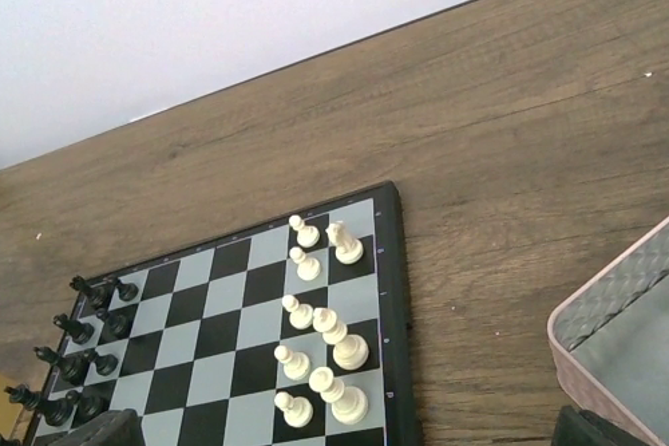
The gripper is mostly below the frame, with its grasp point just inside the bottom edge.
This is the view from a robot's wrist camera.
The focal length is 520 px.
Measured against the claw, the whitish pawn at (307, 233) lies left.
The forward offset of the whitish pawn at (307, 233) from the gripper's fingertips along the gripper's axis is 10 inches.
